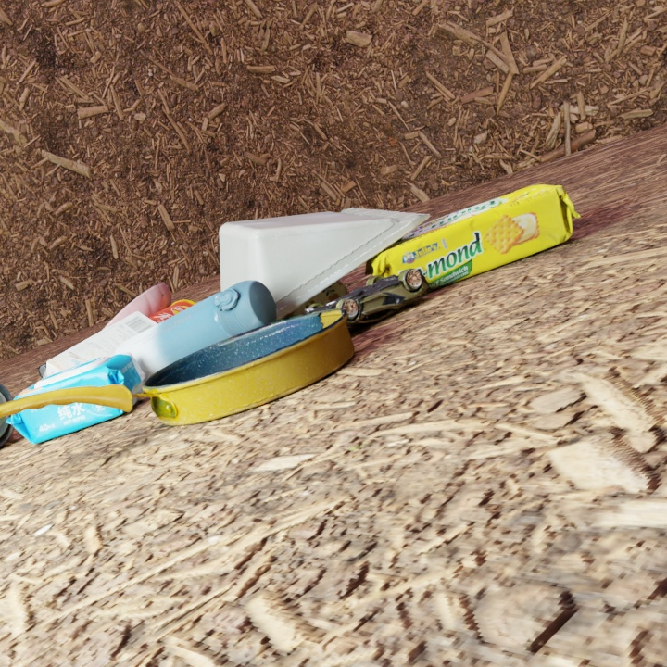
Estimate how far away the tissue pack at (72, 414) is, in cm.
92.9
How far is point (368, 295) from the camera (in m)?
0.877
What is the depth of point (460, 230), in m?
0.969
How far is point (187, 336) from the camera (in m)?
0.916
